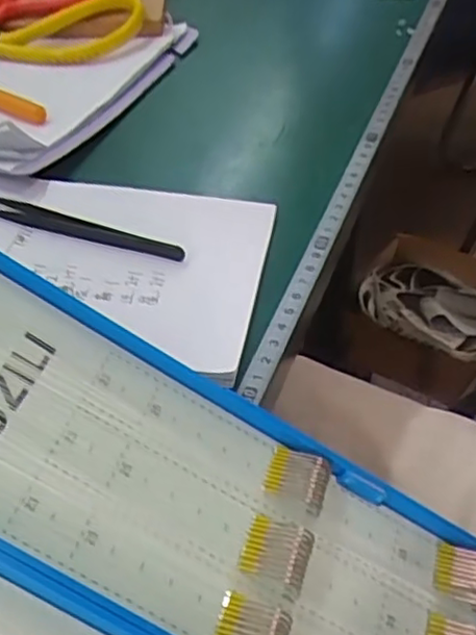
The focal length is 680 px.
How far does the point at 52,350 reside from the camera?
22.5 cm

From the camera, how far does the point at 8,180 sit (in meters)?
0.351

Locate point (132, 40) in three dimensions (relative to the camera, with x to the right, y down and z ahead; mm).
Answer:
(-73, -190, 484)

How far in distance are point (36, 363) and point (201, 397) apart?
5.9 cm

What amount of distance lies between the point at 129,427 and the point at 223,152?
0.217 metres

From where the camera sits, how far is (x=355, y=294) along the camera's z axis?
3.174 feet

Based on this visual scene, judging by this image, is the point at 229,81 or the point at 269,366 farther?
the point at 229,81

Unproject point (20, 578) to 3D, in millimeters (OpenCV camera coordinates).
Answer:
(-60, 71, 178)

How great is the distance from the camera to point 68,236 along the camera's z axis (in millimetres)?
322

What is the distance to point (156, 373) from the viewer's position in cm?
24.0

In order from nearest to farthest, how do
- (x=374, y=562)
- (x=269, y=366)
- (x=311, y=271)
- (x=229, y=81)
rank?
(x=374, y=562) → (x=269, y=366) → (x=311, y=271) → (x=229, y=81)

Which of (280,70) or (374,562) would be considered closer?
(374,562)

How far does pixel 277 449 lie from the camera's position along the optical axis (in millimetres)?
244

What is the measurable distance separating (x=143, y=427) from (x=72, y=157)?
21.4 cm

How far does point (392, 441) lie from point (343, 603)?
0.142m

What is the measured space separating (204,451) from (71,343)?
0.059 metres

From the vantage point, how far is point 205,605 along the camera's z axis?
0.200 metres

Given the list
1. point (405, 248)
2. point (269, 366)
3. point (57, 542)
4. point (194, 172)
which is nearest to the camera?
point (57, 542)

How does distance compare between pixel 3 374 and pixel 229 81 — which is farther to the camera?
pixel 229 81

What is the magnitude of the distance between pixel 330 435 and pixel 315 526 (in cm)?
12.2

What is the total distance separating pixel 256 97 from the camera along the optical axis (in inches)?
18.06

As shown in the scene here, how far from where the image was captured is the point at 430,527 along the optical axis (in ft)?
0.829

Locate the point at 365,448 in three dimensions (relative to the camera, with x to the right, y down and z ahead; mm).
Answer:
(64, 67, 348)
